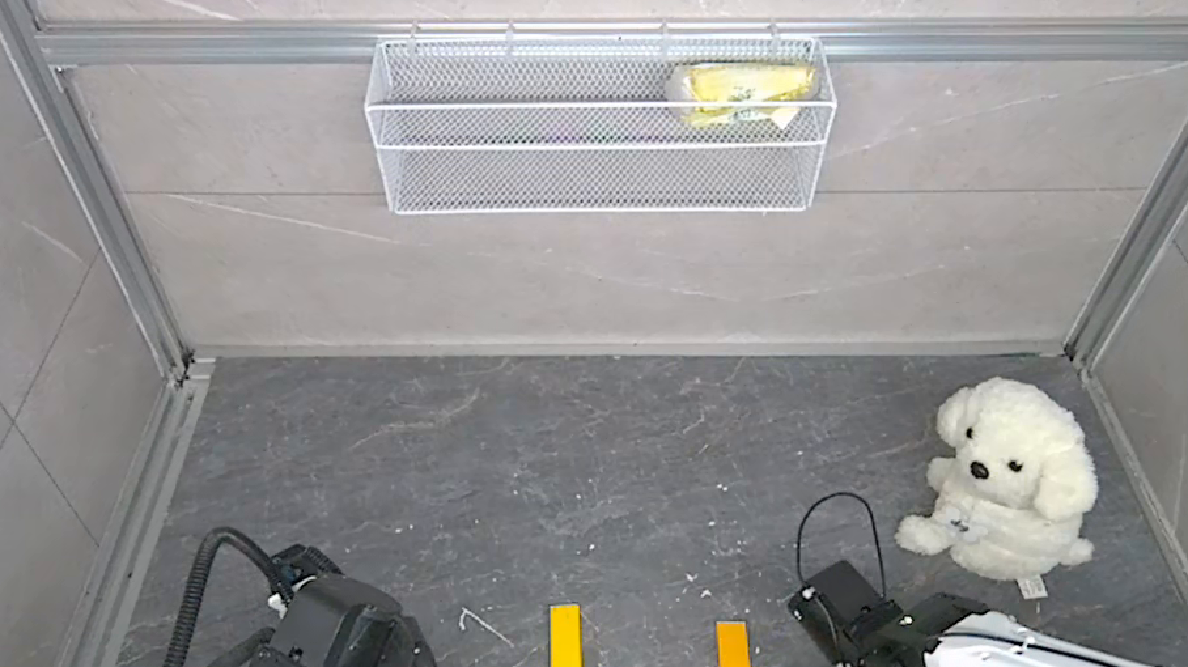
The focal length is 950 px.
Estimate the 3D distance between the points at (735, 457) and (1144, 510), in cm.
49.0
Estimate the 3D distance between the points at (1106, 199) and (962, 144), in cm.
19.9
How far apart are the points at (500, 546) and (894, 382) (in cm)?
54.6
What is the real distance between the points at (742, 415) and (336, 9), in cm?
63.1
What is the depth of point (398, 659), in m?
0.667
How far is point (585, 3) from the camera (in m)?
0.919
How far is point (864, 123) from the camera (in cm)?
101.7
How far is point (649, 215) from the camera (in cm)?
110.1
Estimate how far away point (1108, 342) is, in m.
1.236
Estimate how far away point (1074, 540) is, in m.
0.983
